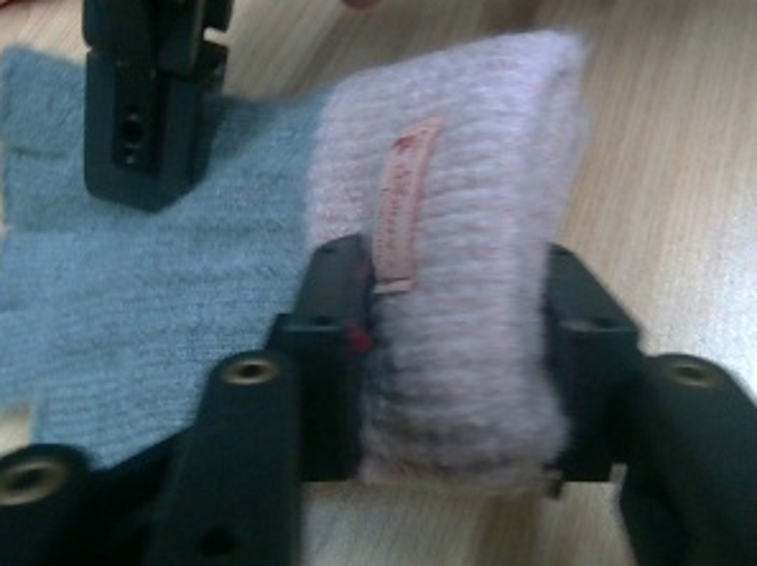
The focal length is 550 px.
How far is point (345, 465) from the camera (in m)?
0.076
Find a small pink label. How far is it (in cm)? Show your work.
Location: (403, 197)
Edges: (386, 295), (413, 126)
Size in pixels = sqrt((413 - 386)**2 + (295 - 126)**2) = 171 px
True size ~ 3.1 cm
Depth = focal length * true size / size in pixels = 550 * 3.1 / 171 = 10.0 cm
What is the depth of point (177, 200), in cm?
13.0
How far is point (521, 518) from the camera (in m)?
0.100
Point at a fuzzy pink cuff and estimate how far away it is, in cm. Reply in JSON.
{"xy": [460, 217], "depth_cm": 9.0}
